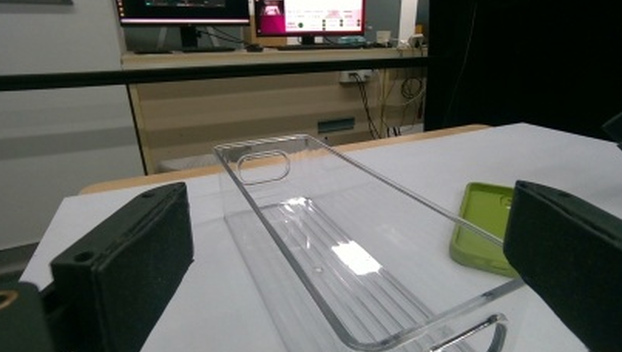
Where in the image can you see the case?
[483,221]

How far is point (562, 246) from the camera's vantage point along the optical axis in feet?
0.239

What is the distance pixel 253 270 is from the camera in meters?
0.248

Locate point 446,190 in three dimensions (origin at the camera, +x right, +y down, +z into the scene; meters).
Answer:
(0.161, 0.017, 0.396)

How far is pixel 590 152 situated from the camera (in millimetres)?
518

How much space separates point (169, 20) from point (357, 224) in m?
1.679

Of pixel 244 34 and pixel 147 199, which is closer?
pixel 147 199

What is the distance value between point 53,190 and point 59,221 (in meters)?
1.177

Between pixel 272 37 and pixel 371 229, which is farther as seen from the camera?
pixel 272 37

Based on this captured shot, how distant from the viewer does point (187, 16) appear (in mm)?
1611

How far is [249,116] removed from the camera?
4.980 ft

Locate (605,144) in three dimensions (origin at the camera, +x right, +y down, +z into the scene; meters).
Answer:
(0.486, -0.052, 0.548)

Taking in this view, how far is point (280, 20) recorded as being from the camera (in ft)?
5.788

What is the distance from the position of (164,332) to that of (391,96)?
173.8cm

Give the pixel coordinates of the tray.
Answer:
(246,190)

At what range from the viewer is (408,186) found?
1.342 ft

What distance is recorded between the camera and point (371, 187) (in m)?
0.253

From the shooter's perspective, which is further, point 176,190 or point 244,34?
point 244,34

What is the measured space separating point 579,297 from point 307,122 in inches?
63.54
